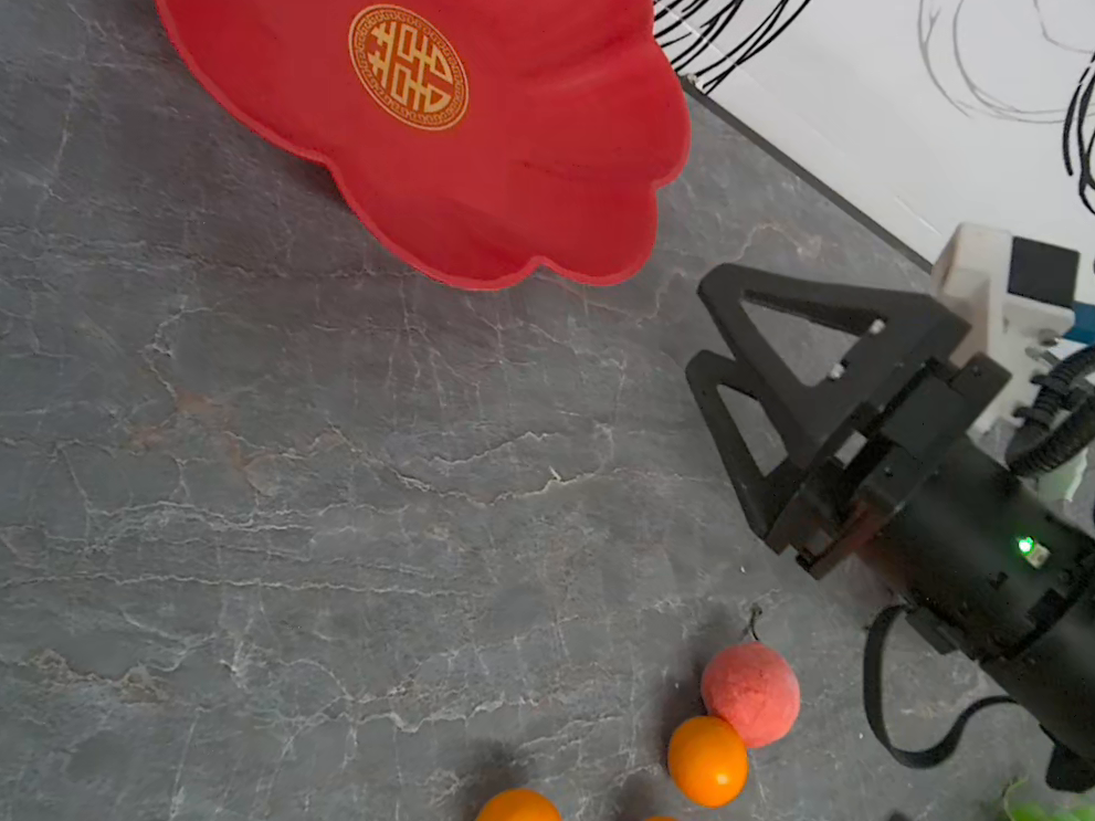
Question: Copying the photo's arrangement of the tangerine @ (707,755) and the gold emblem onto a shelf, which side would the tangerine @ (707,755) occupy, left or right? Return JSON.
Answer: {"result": "right"}

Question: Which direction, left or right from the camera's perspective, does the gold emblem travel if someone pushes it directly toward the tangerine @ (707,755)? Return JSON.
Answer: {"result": "right"}

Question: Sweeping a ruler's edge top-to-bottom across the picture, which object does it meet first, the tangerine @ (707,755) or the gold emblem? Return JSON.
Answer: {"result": "the gold emblem"}

